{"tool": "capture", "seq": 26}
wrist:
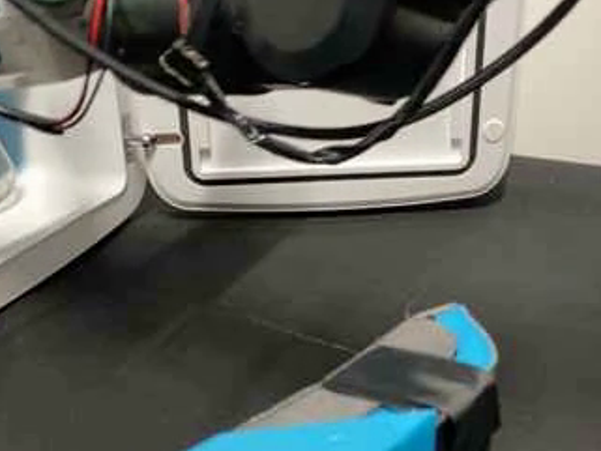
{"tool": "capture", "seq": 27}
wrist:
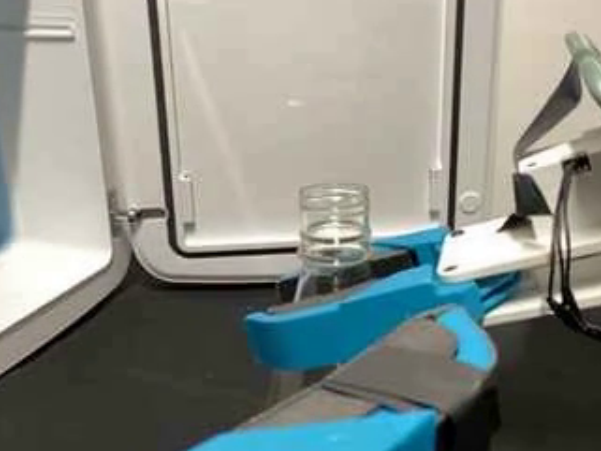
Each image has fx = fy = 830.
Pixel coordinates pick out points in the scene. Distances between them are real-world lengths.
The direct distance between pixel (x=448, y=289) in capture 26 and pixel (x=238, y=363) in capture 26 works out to 14.5 cm.
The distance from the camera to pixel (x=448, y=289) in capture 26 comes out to 50.7 cm.
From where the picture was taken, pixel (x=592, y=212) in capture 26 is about 61.4 cm away.
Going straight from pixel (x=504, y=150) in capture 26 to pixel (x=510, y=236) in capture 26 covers 7.4 cm.
